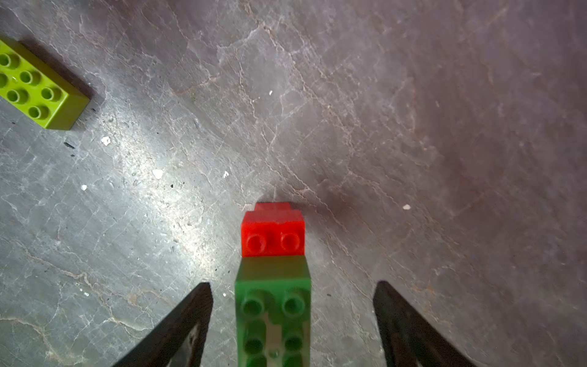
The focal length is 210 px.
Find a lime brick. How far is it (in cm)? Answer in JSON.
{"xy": [272, 283], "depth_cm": 8.4}
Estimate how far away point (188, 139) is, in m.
0.183
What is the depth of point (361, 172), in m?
0.202
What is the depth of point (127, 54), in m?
0.170
